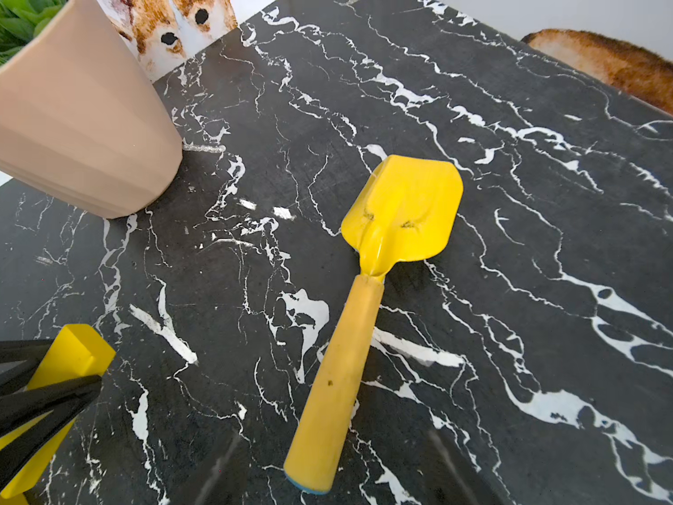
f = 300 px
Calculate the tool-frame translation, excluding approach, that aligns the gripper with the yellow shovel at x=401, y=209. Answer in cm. Move 3.8 cm right and 3.9 cm up.
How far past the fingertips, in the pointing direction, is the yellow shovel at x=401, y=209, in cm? Something like 11.4 cm.
